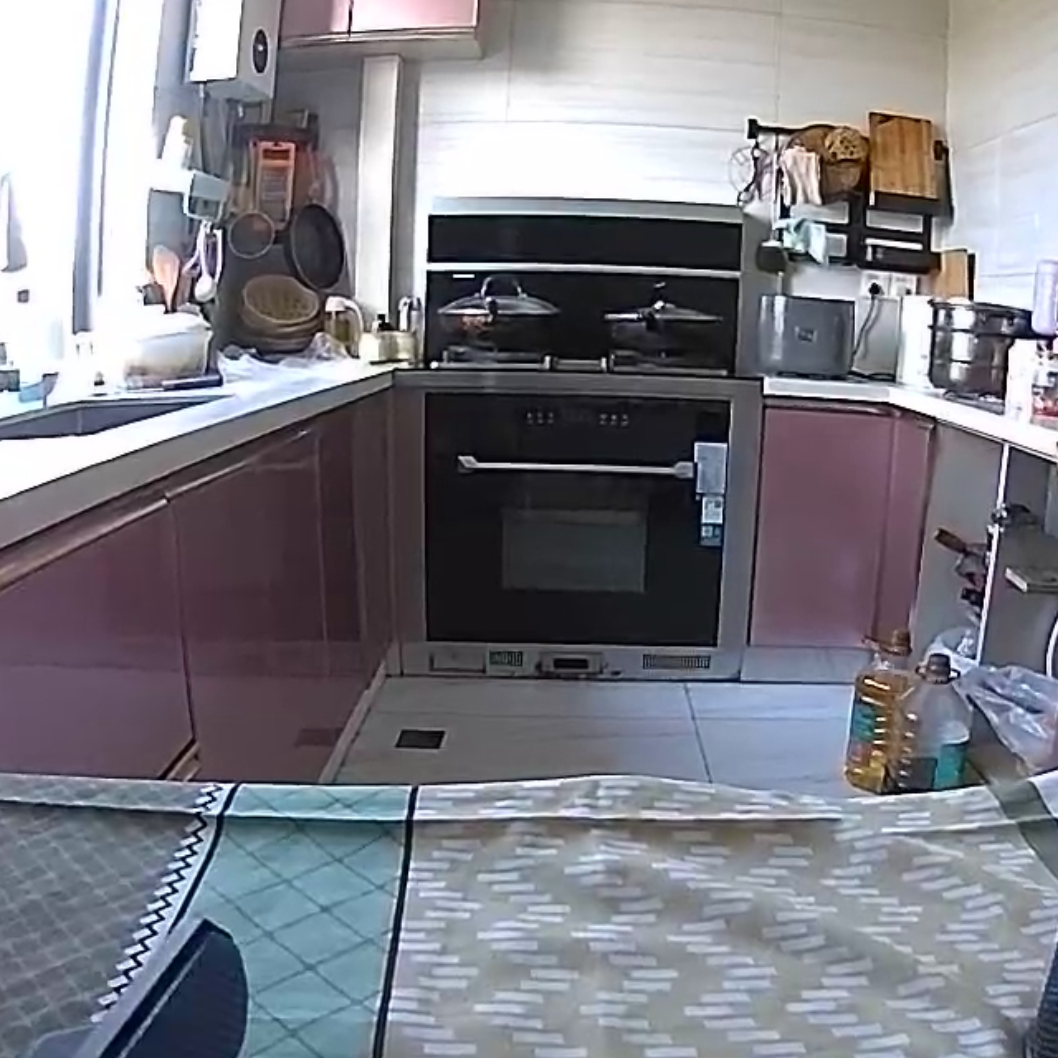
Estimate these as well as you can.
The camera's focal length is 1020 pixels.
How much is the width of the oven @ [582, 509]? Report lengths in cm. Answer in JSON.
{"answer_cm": 82.7}
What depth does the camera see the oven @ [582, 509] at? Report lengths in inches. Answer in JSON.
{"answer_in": 99.4}
